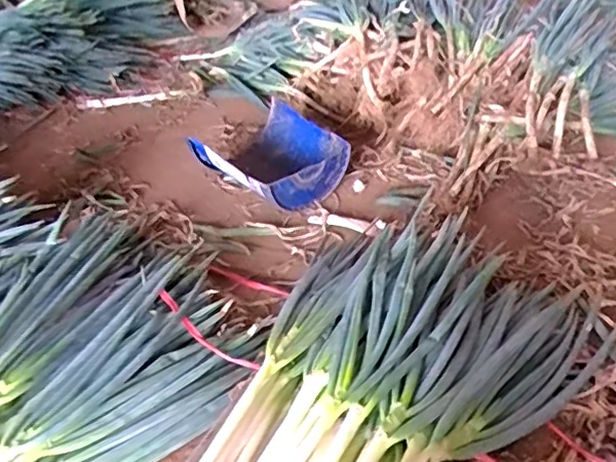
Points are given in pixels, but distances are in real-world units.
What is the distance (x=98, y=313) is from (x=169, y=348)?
0.581ft

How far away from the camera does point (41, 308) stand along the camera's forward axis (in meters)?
1.14

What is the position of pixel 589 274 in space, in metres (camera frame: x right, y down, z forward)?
(0.602, 0.093, 1.245)

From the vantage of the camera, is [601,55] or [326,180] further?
[601,55]

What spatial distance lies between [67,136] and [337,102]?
3.683ft

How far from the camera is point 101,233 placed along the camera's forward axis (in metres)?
1.43

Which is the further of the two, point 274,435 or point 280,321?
point 280,321

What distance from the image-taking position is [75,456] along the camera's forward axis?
0.97 meters

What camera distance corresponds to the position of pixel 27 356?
3.461 ft

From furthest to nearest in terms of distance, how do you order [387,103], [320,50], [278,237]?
1. [320,50]
2. [387,103]
3. [278,237]

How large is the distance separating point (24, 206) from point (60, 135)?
3.183ft

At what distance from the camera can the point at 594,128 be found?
178.4 centimetres

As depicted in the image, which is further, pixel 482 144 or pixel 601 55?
pixel 601 55

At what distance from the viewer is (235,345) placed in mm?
1129

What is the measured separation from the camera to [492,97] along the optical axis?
1.76 meters

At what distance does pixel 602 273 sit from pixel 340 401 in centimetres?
71.2

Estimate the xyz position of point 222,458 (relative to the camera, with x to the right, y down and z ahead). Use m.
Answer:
(-0.124, 0.330, 0.841)

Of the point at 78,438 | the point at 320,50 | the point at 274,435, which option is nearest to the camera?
the point at 274,435

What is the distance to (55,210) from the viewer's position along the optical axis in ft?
4.74

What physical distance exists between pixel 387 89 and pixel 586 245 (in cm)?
84.1

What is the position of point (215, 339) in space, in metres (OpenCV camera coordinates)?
(-0.185, 0.216, 1.155)

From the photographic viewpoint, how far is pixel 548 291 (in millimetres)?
1197

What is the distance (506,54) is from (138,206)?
4.259 ft
